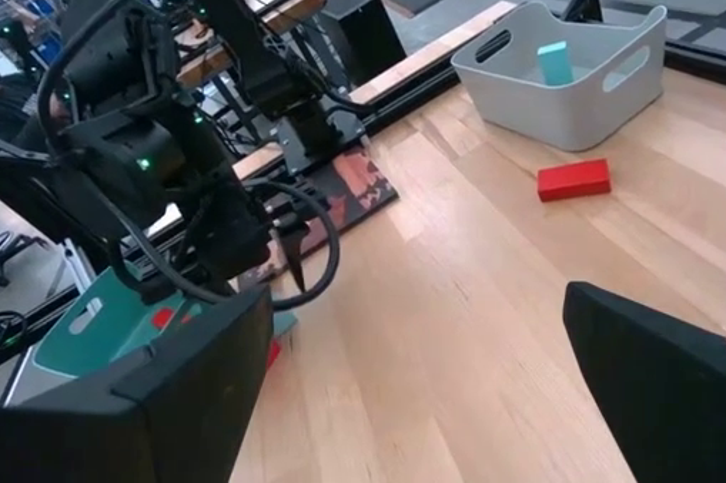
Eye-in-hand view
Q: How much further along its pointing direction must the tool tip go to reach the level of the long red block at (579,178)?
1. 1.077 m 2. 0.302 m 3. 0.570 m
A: 2
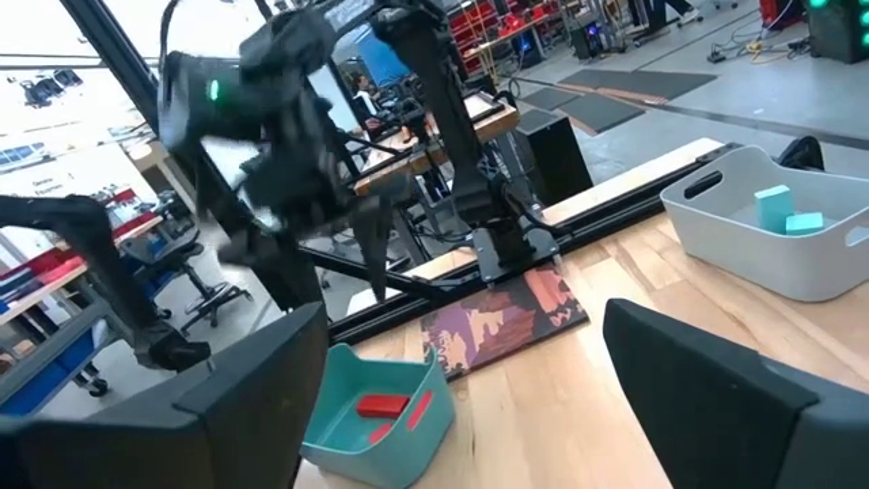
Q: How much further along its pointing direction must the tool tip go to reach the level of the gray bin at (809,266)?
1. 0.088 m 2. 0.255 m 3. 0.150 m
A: 2
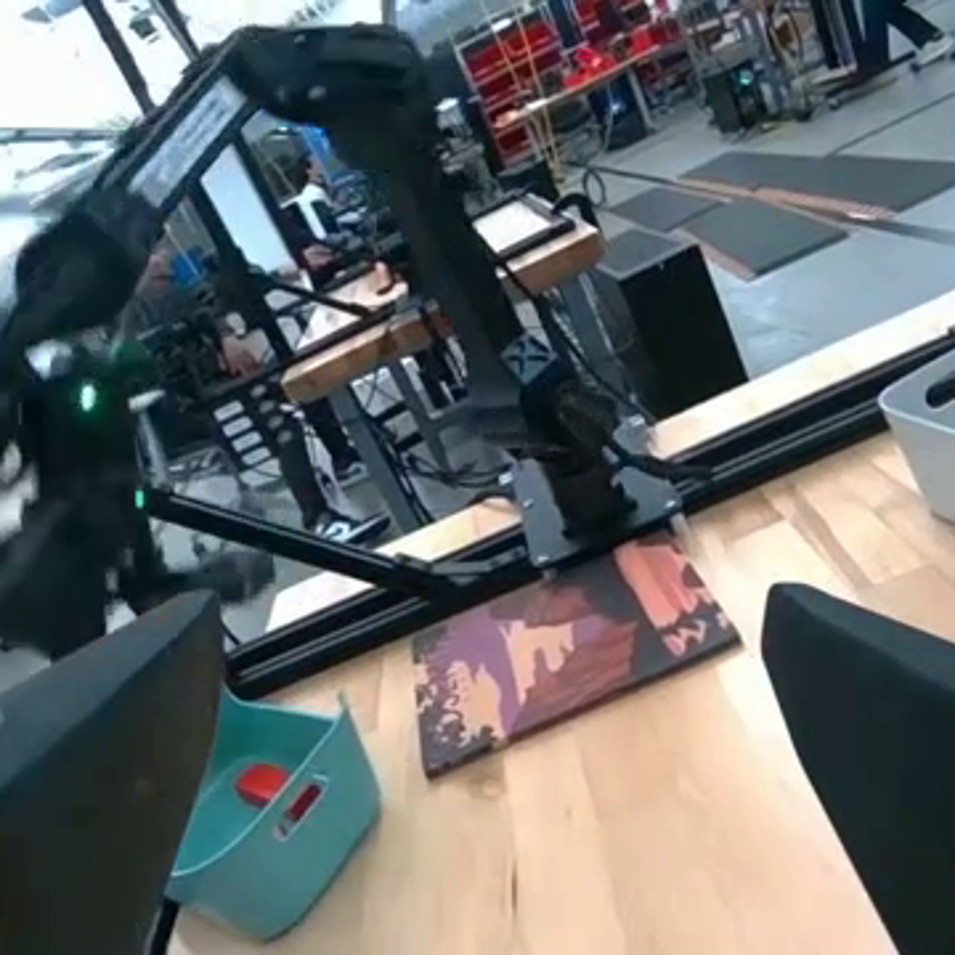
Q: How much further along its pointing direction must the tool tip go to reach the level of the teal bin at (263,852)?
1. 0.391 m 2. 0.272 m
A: 2
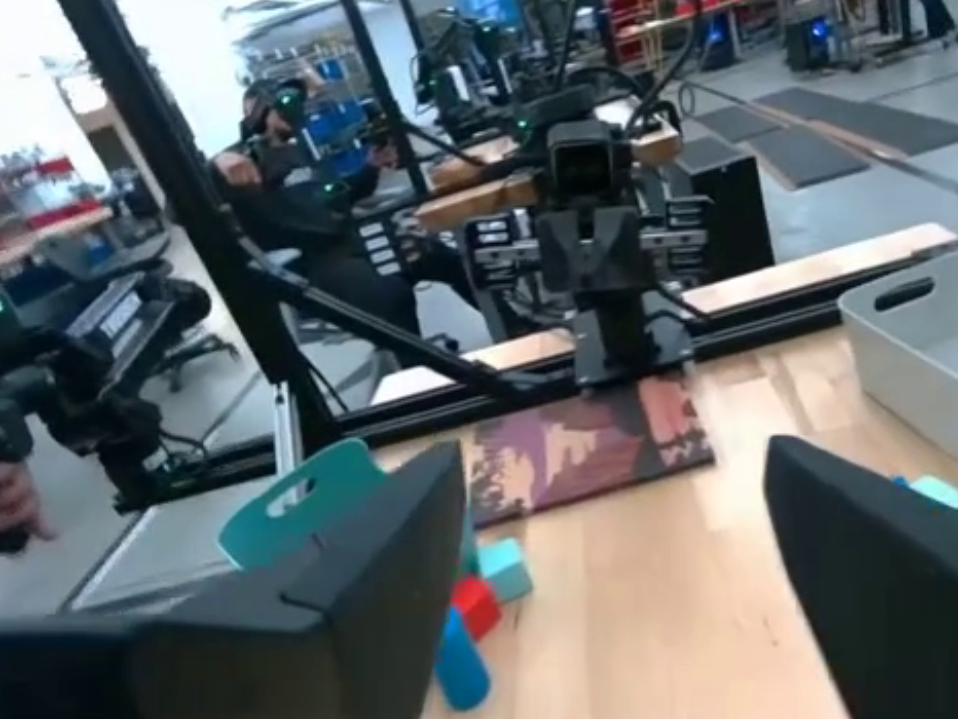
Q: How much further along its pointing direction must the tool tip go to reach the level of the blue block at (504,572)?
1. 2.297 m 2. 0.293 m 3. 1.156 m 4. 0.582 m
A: 2
